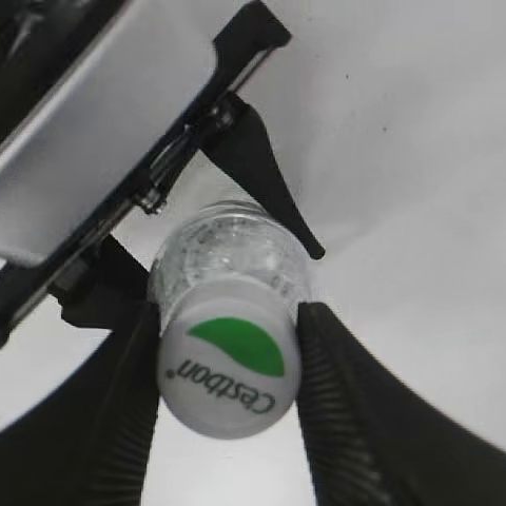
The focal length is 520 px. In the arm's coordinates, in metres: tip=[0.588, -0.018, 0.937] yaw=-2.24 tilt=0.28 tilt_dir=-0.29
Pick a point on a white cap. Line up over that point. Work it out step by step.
White cap: at (225, 364)
Spot straight below the gripper: (230, 342)
Error right in the image ≈ 0.000 m
Error up in the image ≈ 0.000 m
Image right, in the arm's axes = (cos(yaw), sin(yaw)) = (cos(-2.24), sin(-2.24)) = (-0.620, -0.784)
Image up, in the arm's axes = (-sin(yaw), cos(yaw)) = (0.784, -0.620)
Move = error right × image right + error up × image up = 0.000 × (-0.620, -0.784) + 0.000 × (0.784, -0.620) = (0.000, 0.000) m
Goal = tip + move = (0.588, -0.018) + (0.000, 0.000) = (0.588, -0.018) m
Distance to move = √(0.000² + 0.000²) = 0.000 m
Already lined up (within 0.02 m)? 0.000 < 0.02, so yes
